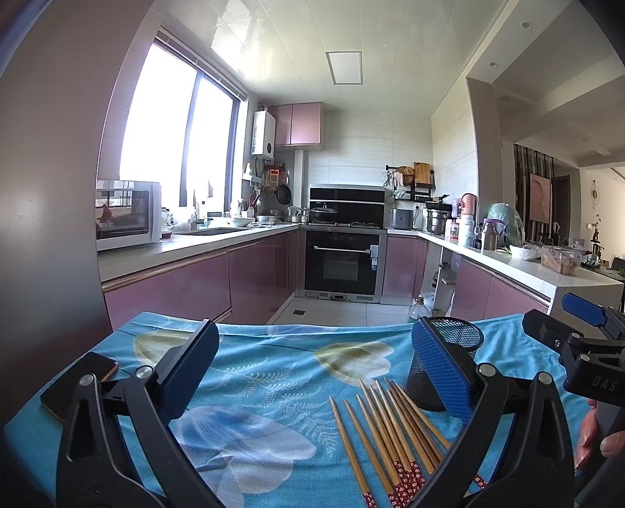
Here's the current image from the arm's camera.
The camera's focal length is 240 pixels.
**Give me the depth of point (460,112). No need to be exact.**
Approx. 162 cm.

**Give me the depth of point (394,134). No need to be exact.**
Approx. 267 cm.

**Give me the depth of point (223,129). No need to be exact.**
Approx. 212 cm.

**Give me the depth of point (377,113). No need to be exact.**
Approx. 265 cm.

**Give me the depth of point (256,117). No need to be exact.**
Approx. 236 cm.

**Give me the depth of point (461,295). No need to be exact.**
Approx. 117 cm.

